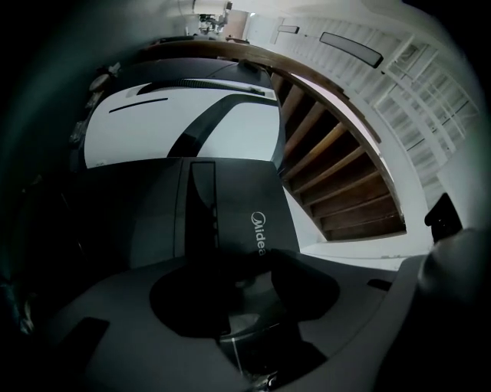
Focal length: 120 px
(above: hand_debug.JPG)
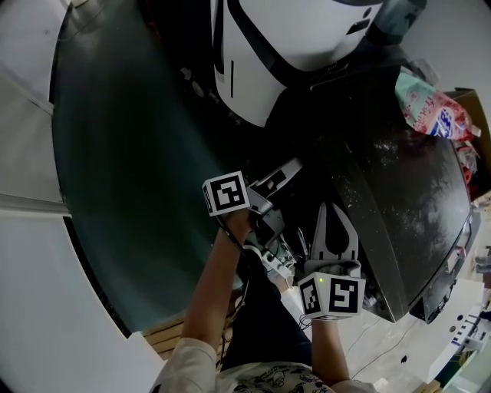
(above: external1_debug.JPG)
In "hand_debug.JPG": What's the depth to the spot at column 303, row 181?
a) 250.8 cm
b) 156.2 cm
b
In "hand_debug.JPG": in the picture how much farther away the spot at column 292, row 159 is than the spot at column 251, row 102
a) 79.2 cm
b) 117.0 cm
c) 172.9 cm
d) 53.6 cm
b
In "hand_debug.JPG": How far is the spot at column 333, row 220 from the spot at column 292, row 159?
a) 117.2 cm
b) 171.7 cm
a
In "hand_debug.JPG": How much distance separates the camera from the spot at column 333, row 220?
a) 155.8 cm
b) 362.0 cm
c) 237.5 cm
a
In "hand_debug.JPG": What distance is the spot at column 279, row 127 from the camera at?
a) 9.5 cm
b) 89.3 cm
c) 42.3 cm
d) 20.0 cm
c
